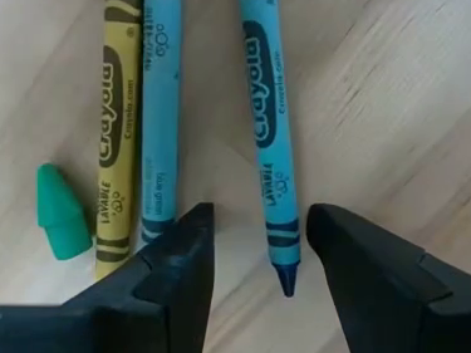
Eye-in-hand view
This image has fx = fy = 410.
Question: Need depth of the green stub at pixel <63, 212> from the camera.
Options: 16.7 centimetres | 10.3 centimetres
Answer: 10.3 centimetres

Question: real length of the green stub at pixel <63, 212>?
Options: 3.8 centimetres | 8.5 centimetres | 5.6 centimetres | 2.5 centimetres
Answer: 2.5 centimetres

